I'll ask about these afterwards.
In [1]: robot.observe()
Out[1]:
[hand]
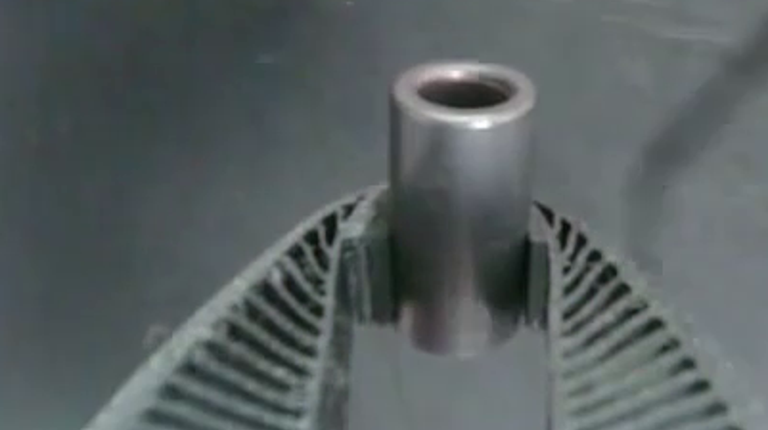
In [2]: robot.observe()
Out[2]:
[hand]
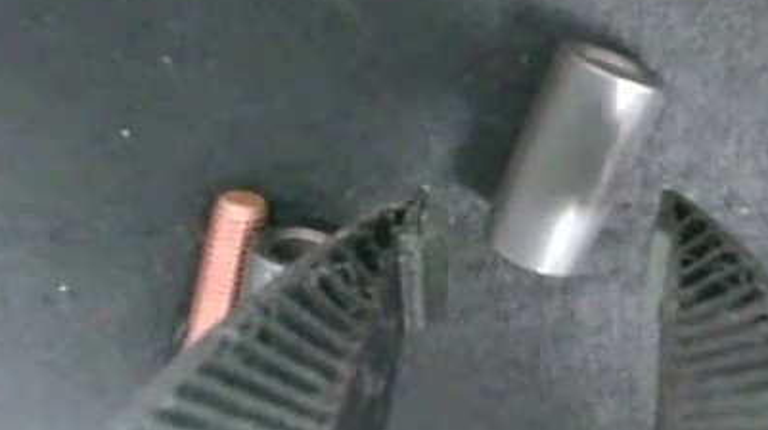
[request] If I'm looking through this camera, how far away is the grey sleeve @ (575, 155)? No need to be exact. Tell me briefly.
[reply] It's roughly 13 cm from the lens.
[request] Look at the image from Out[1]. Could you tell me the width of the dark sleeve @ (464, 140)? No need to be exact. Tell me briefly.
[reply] Best guess: 2 cm.
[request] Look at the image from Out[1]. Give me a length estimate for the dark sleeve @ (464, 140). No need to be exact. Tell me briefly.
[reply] About 4 cm, I think.
